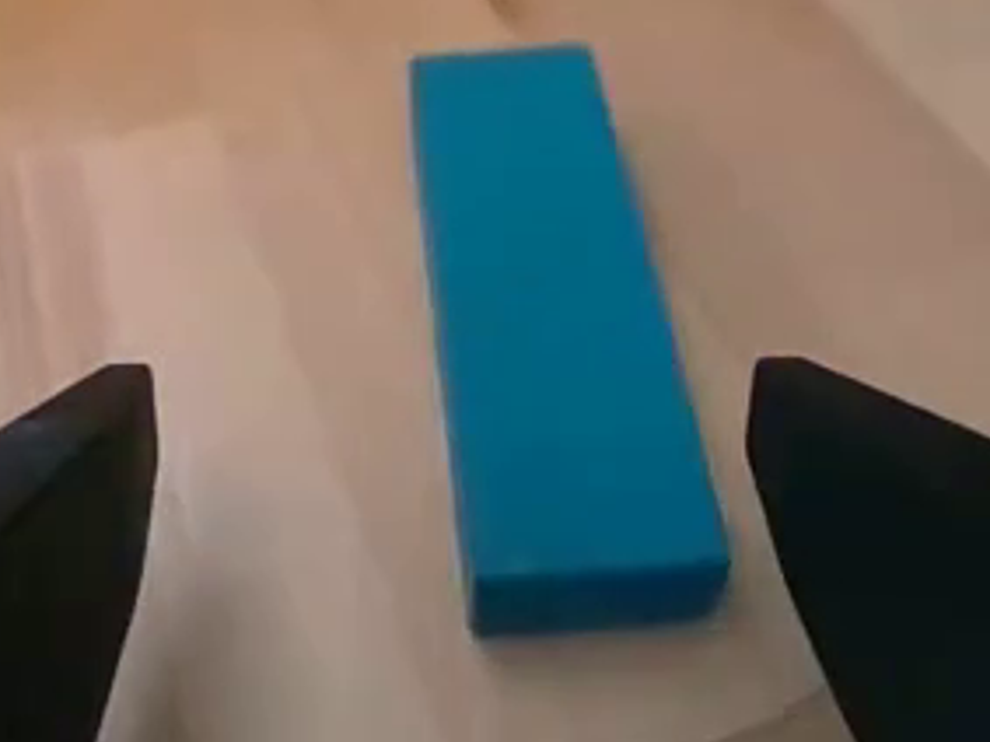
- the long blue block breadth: 23 mm
